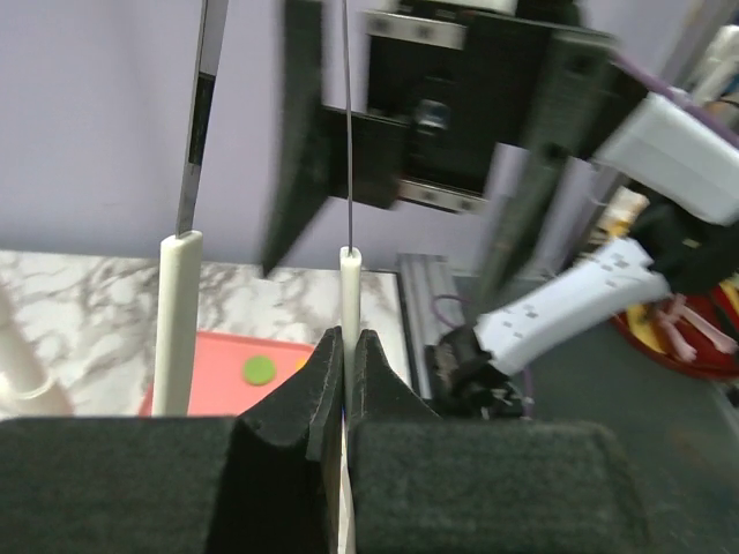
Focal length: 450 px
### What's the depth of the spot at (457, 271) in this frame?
Roughly 0.844 meters.

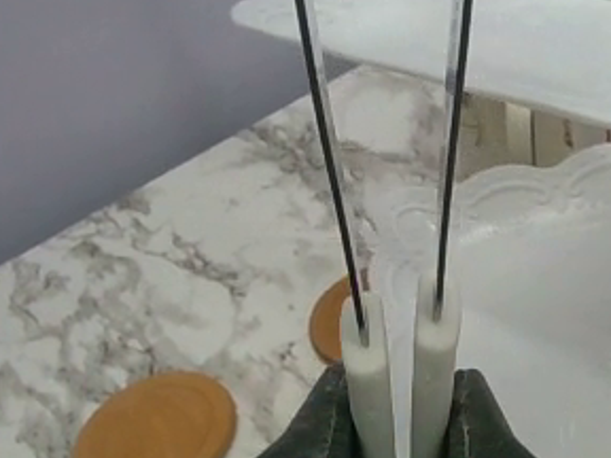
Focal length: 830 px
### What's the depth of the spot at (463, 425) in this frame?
Roughly 0.111 meters.

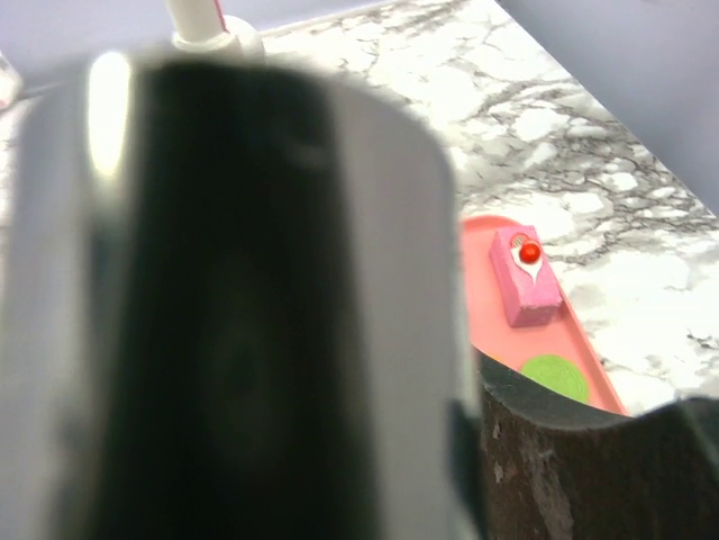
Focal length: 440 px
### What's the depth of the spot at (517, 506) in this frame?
Roughly 0.063 meters.

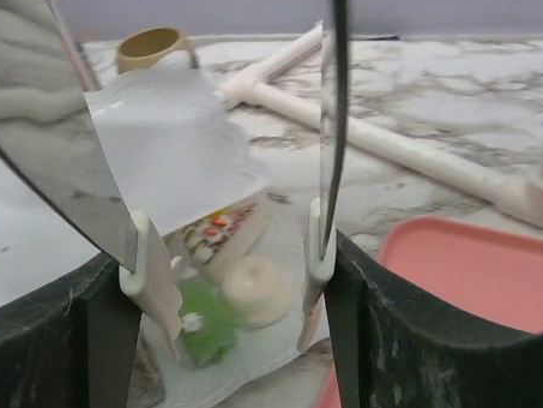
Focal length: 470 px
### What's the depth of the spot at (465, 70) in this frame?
Roughly 0.558 meters.

